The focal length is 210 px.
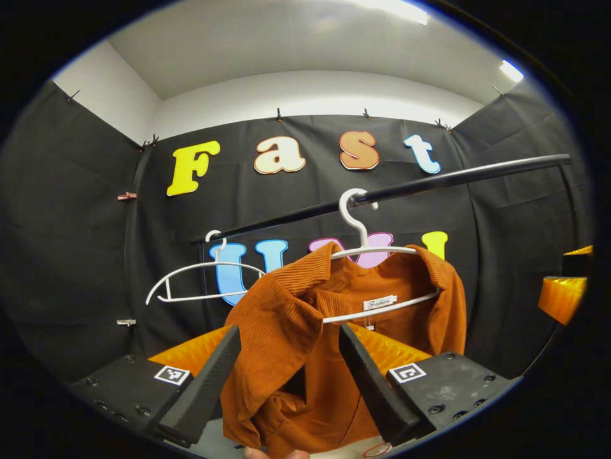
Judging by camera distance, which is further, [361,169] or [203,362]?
[361,169]

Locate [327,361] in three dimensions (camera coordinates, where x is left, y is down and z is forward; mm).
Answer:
(-38, 220, 241)

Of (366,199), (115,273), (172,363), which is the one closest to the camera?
(172,363)

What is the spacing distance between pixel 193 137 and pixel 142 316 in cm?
113.3

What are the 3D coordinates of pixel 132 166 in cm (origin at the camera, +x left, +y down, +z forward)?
(97.1, -42.2, 78.5)

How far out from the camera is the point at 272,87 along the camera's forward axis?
4.360 ft

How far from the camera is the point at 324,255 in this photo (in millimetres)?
233

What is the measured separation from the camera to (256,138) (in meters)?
0.93

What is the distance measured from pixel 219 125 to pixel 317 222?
0.84m

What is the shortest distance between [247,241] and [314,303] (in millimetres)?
604

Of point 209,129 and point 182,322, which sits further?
point 209,129

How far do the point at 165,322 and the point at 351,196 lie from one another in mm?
1013

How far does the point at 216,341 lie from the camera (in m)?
0.11

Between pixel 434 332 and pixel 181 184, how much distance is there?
3.639 feet

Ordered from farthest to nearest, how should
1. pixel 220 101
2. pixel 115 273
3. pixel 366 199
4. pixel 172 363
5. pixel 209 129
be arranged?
pixel 220 101 > pixel 209 129 > pixel 115 273 > pixel 366 199 > pixel 172 363

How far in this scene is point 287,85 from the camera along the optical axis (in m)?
1.32

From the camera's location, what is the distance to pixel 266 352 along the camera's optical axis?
188mm

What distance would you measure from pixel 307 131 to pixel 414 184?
879 millimetres

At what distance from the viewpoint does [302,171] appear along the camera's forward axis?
88.5 centimetres

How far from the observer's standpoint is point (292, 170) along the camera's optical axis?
892 mm

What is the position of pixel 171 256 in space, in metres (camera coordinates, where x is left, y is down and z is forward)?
(0.611, 0.141, 0.779)

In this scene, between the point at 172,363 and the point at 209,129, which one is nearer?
the point at 172,363

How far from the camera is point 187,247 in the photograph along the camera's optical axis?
0.79m
